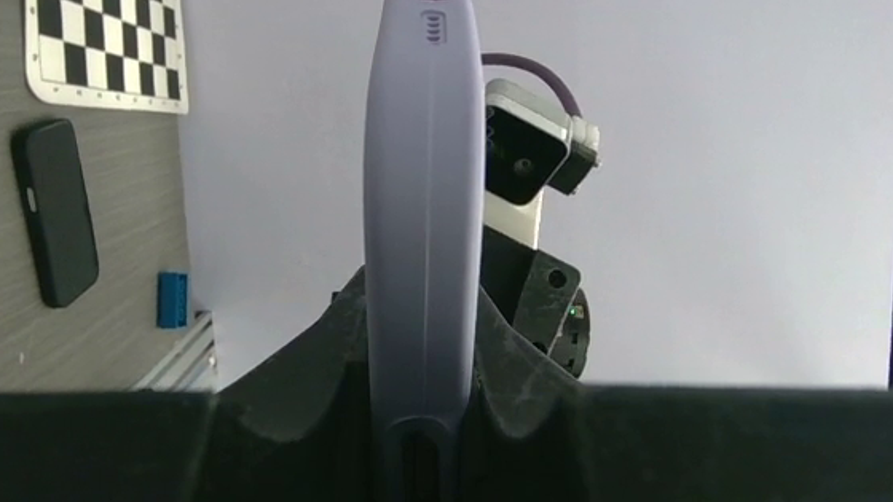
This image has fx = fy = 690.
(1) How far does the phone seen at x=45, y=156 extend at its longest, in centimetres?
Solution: 15.3 cm
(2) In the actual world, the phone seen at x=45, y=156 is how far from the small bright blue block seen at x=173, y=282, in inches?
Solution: 10.8 in
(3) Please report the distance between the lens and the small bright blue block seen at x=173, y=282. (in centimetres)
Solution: 78.9 cm
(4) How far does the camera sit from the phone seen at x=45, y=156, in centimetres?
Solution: 55.1 cm
